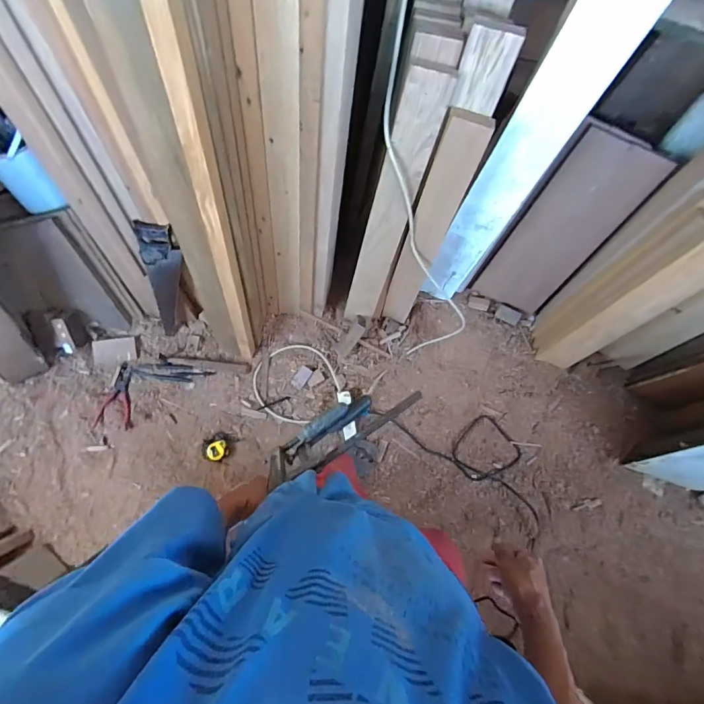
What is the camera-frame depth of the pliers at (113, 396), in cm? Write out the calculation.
Opposite edges: (128, 364), (125, 429)
Physical span across the view ≈ 21.1 cm
Span in the image = √((128 - 125)² + (429 - 364)²) = 65 px
Focal length ≈ 410 px
Depth = focal length × physical span / span in the image = 410 × 21.1 / 65 = 133.1 cm
